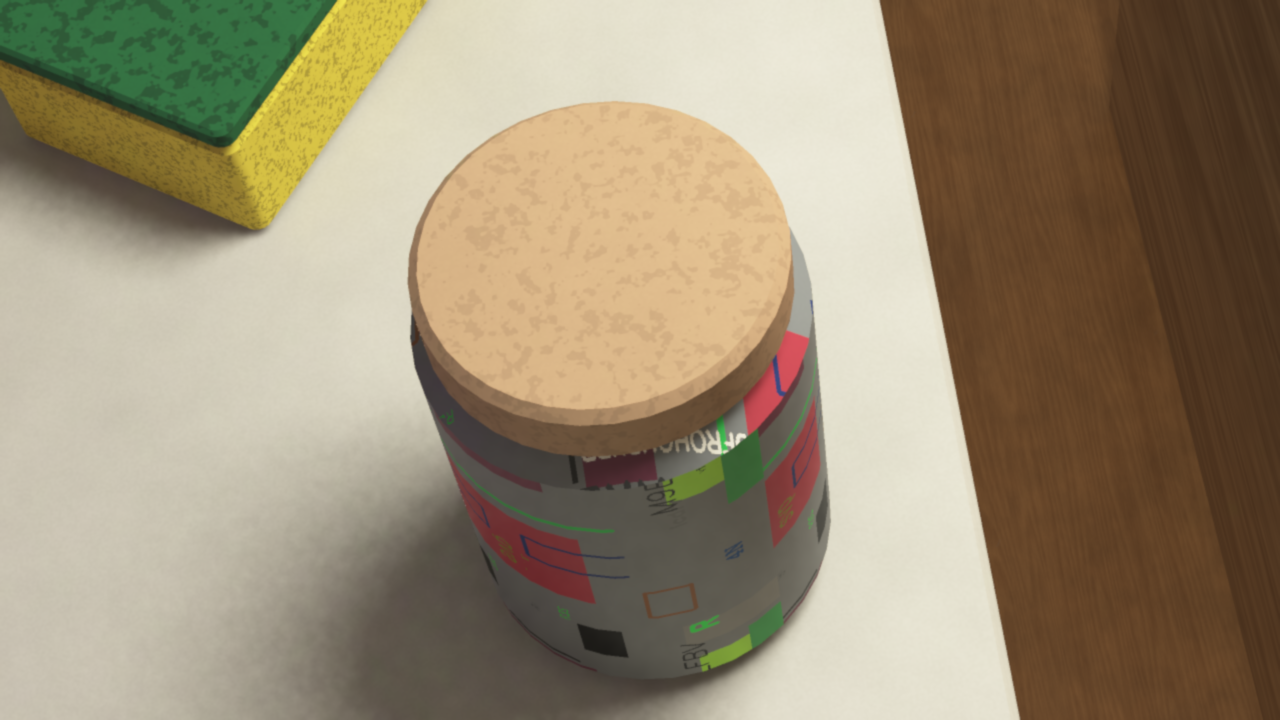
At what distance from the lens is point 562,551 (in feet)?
1.467

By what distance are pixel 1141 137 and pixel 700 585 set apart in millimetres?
1204

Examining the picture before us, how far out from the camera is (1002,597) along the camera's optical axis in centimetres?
153.3

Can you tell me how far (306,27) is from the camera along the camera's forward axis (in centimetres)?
54.8

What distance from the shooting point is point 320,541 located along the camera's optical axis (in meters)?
0.524

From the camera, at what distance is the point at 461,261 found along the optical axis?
0.426 m

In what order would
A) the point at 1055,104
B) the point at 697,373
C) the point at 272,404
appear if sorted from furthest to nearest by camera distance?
the point at 1055,104 → the point at 272,404 → the point at 697,373

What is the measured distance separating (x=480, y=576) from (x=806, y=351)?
0.375 ft

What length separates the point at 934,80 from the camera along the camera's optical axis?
1.744m

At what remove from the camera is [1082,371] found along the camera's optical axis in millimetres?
1610

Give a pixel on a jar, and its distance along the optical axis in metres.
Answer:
[626,384], 0.409 metres

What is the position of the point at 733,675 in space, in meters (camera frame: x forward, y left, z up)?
(0.498, -0.019, -0.065)

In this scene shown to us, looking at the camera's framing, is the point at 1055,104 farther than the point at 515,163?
Yes

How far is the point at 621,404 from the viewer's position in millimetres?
407

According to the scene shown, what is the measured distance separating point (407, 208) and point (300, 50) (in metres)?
0.045

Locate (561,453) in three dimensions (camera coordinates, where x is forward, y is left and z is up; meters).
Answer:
(0.418, 0.014, -0.016)

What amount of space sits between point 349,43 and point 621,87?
0.065 meters

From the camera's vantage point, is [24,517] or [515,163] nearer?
[515,163]
